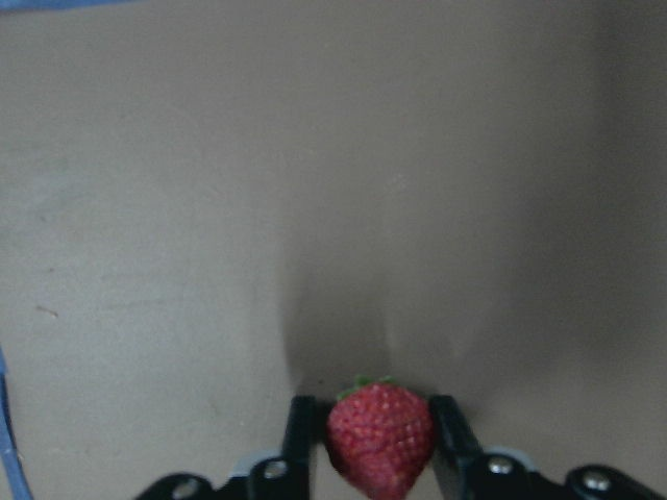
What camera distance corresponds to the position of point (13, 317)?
145mm

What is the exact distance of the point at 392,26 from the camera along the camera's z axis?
0.428 feet

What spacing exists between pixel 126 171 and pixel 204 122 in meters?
0.026

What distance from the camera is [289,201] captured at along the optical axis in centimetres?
14.0

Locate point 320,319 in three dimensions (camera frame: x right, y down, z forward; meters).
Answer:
(-0.004, 0.021, 0.149)

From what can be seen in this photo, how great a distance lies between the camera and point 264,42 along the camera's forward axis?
0.427 ft

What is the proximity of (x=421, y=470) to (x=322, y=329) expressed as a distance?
4.8 cm

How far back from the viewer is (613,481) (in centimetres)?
10.2

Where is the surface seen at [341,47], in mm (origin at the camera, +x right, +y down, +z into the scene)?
(2, -55, 131)

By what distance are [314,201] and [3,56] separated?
91 millimetres

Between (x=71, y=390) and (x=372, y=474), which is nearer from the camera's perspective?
(x=372, y=474)

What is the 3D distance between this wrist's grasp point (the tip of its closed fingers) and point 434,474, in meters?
0.028

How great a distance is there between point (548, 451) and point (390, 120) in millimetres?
121

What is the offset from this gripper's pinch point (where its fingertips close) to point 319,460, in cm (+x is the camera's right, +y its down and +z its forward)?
(-1.7, 1.2, 0.1)

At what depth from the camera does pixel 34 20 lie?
0.127 metres

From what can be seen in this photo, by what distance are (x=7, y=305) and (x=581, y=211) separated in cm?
17.3

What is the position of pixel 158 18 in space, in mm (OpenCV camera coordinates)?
(-47, -62, 128)

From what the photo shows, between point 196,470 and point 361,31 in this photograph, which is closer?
point 361,31

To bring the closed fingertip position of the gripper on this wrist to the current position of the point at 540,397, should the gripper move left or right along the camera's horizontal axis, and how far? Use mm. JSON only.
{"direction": "right", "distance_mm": 55}

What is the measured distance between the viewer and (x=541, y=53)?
0.133 meters

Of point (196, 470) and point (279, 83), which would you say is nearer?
point (279, 83)

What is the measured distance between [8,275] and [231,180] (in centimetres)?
7.2

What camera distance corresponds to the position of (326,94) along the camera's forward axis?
0.134 meters

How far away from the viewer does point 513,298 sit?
0.149 metres
